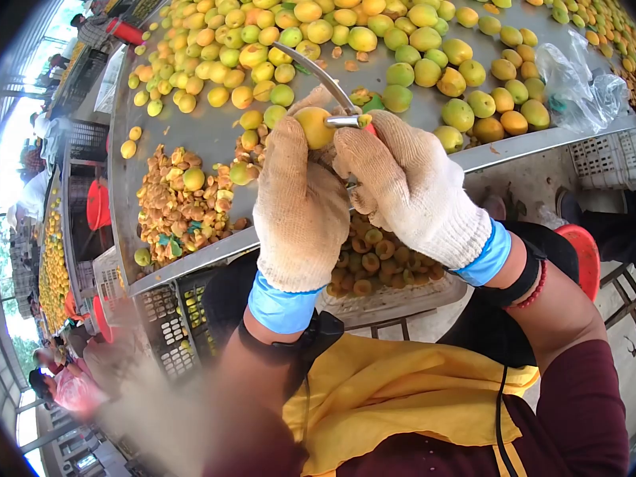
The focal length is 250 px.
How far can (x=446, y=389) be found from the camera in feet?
0.819

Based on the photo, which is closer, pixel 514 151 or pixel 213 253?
pixel 514 151

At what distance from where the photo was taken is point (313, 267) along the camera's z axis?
0.192 m

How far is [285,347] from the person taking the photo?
23.9 centimetres

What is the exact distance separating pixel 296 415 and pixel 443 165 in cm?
39.8

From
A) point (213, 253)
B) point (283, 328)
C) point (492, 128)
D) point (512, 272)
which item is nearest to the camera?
point (512, 272)

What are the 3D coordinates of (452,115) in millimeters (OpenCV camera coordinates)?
(174, -165, 259)

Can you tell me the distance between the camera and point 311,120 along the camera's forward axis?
0.537 ft

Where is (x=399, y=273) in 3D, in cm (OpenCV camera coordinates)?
(20.2, 8.7, 58.0)

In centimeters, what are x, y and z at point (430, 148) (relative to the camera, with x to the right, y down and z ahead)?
(7.4, -6.1, 14.3)

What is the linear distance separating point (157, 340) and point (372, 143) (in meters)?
1.104

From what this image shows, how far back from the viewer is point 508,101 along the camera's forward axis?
0.740 feet

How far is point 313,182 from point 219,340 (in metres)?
0.260

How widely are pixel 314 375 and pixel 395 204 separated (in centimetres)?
29.7

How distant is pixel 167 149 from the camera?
0.479 meters

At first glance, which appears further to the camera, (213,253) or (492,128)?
(213,253)

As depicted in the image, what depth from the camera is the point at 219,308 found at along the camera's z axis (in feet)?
1.021

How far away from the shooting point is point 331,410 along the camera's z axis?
0.960 feet

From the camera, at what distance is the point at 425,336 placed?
0.719 m

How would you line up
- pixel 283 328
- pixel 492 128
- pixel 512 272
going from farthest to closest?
pixel 492 128 → pixel 283 328 → pixel 512 272

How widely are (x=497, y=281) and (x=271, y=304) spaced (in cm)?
19.3

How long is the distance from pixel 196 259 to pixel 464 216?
0.383 meters

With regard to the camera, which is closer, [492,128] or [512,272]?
[512,272]
